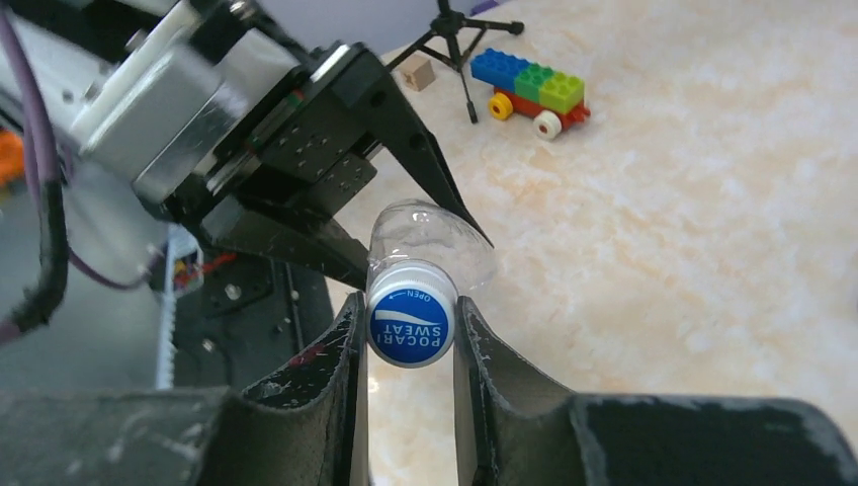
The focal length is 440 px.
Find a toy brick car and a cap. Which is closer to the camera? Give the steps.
Toy brick car: pixel (537, 91), depth ≈ 43.6 cm
Cap: pixel (412, 291), depth ≈ 13.3 cm
Comparison: 13.3 < 43.6
Closer to the camera: cap
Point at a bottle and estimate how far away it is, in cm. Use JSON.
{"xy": [433, 265], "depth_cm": 14.5}
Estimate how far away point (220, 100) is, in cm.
11.8
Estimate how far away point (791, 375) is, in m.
0.276
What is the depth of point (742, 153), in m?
0.386
